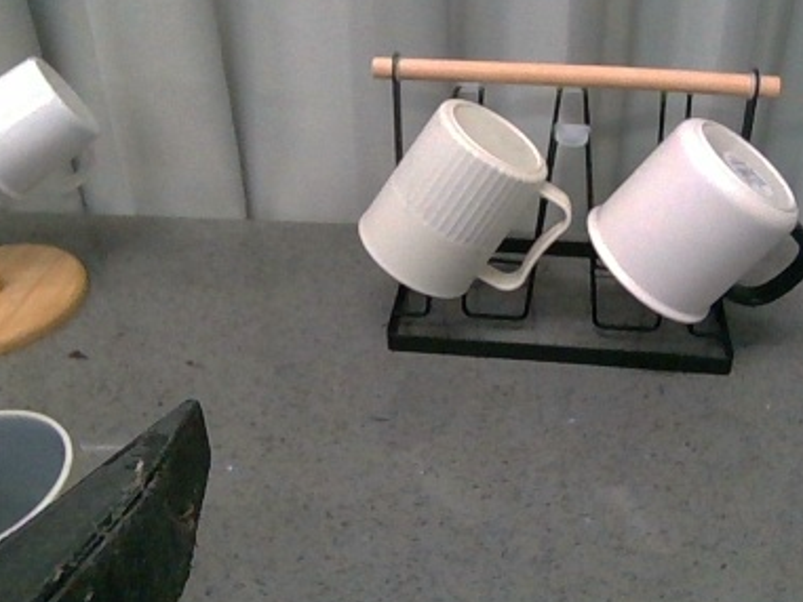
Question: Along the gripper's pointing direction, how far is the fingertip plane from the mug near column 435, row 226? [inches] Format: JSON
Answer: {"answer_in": 13.7}

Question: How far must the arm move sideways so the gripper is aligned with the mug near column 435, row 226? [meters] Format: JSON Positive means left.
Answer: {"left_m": 0.028}

